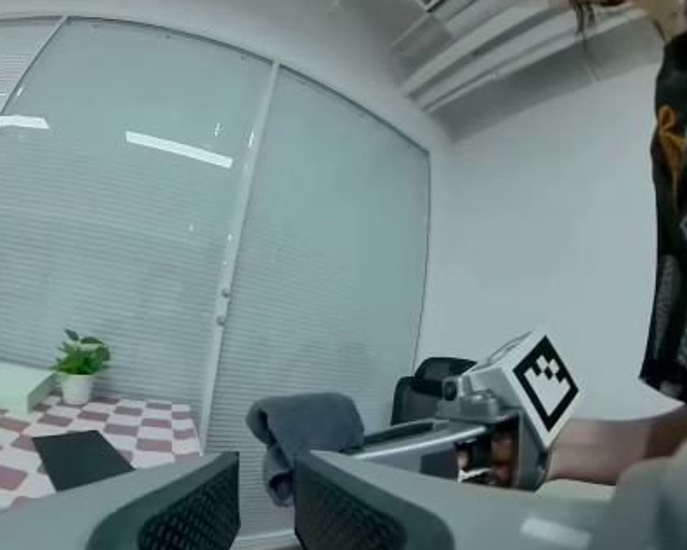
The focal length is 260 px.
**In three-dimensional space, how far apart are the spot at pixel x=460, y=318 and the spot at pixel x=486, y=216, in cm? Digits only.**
66.0

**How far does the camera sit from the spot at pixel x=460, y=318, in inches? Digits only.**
56.9

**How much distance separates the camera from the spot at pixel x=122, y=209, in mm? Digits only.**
718

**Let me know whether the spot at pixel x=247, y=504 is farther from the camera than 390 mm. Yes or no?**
Yes

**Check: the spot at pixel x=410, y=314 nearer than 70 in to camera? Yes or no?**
Yes

